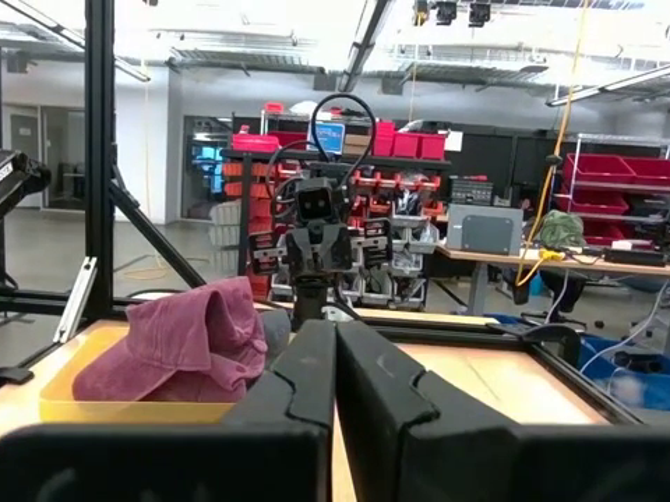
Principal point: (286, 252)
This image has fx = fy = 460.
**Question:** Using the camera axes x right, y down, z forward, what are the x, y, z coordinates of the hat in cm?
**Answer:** [-8.2, 8.4, 37.2]

